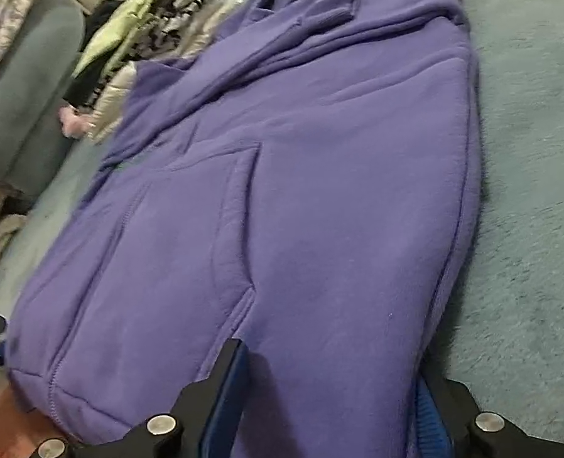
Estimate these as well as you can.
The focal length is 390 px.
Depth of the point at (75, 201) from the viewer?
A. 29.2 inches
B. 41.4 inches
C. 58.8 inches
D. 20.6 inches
A
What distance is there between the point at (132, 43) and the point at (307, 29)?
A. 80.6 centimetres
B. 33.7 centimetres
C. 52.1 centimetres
C
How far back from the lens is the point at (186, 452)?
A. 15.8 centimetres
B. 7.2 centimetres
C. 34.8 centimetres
B
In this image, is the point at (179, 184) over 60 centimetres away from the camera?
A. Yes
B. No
B
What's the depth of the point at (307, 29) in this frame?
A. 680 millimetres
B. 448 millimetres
B
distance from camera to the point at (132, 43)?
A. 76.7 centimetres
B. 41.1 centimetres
A
